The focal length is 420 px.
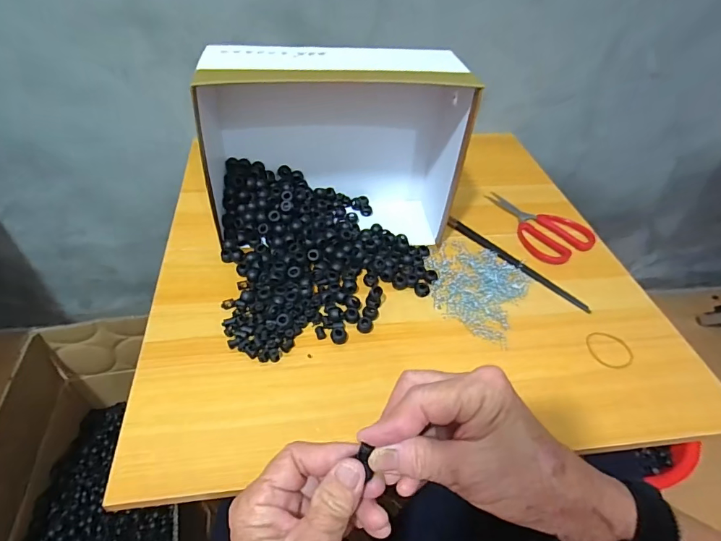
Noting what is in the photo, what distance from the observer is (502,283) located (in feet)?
1.73

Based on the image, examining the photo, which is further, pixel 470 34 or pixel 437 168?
pixel 470 34

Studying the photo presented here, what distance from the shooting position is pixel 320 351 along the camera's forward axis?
1.463 feet

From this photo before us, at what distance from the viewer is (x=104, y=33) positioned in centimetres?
60.6

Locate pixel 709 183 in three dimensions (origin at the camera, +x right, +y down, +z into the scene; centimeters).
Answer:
(82.9, -20.7, 104.0)

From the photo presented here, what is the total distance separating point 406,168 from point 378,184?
0.05 metres

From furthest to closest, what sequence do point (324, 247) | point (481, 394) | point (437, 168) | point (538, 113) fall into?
1. point (538, 113)
2. point (437, 168)
3. point (324, 247)
4. point (481, 394)

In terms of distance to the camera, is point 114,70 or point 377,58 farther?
point 114,70

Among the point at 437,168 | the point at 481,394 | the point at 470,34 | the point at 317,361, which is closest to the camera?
the point at 481,394

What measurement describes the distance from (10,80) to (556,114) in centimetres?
94.8

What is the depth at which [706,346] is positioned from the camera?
1.20 metres

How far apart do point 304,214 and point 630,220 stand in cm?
89.6

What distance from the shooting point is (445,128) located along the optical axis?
0.56 metres

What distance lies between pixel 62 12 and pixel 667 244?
1.41 metres

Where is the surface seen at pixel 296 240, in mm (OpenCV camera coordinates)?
(-81, -38, 534)

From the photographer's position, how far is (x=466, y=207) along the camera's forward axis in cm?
66.3

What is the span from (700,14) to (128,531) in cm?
126.0

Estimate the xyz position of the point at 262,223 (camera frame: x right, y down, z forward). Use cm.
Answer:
(-12.7, -6.1, 53.9)

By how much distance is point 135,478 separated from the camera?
34.9 cm

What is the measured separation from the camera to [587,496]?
0.770ft

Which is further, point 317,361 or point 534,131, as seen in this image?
point 534,131

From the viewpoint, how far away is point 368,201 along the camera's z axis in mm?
630

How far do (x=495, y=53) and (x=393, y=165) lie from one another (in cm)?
32.2
